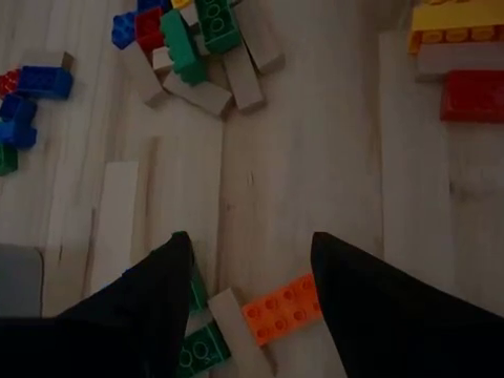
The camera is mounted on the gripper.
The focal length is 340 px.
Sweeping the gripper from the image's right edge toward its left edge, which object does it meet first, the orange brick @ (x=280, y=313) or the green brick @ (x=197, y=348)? the orange brick
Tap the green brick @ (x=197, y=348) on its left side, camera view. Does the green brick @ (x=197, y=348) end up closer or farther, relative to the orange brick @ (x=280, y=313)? closer
